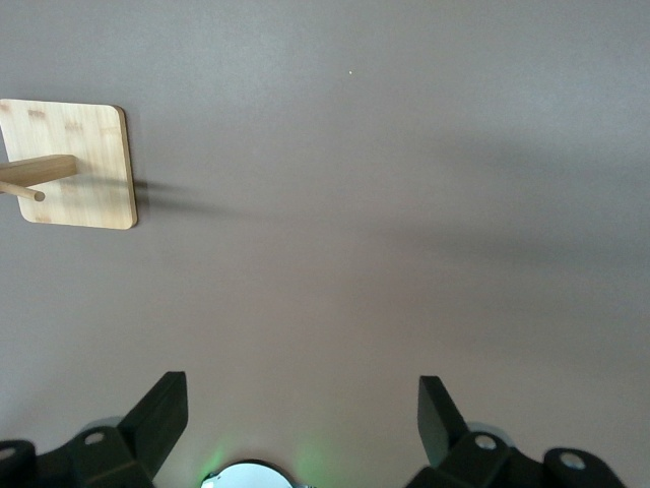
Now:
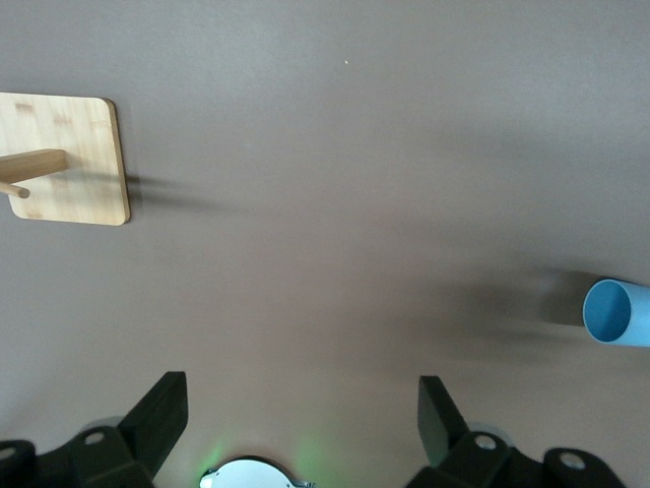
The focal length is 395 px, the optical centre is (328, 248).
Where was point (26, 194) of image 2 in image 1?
[42, 197]
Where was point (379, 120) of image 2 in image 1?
[381, 128]
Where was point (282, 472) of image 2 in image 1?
[283, 475]
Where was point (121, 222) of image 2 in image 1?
[128, 226]
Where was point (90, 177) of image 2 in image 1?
[99, 182]
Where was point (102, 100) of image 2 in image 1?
[112, 107]
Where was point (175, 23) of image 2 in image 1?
[185, 34]
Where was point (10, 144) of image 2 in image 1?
[22, 150]
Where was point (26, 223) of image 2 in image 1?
[35, 226]
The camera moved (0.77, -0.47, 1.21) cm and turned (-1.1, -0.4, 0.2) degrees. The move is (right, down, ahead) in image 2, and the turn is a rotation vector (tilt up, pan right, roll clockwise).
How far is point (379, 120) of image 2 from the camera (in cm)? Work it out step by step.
Same point in image 1: (381, 128)
Lens distortion: small
Without the rotation = (381, 128) rotated by (1.1, 0.4, -0.2) degrees = (384, 119)
Shift in x = 384 - 379 = 5 px, too small to triangulate
Depth: about 45.6 cm
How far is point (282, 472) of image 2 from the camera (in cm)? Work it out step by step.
Same point in image 1: (283, 475)
Lens distortion: small
Without the rotation = (283, 475) rotated by (1.1, 0.4, -0.2) degrees = (287, 465)
Shift in y = 465 - 472 = -7 px, too small to triangulate
Depth: about 67.2 cm
